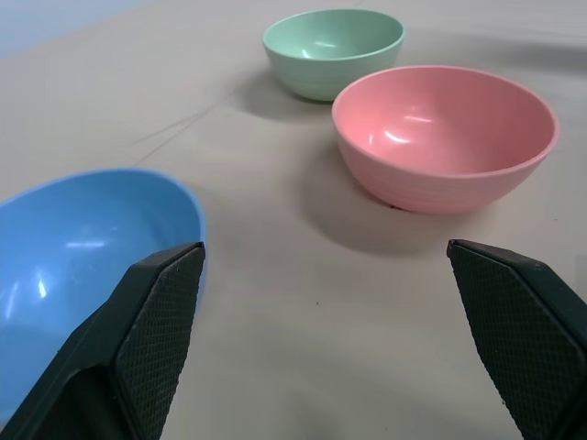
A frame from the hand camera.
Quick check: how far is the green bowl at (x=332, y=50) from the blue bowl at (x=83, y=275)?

Measured point to point, the green bowl at (x=332, y=50) and the blue bowl at (x=83, y=275) are 317 mm apart.

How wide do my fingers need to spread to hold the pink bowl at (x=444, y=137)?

The estimated width of the pink bowl at (x=444, y=137) is 118 mm.

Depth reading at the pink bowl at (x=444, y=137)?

The camera sees the pink bowl at (x=444, y=137) at a depth of 269 mm.

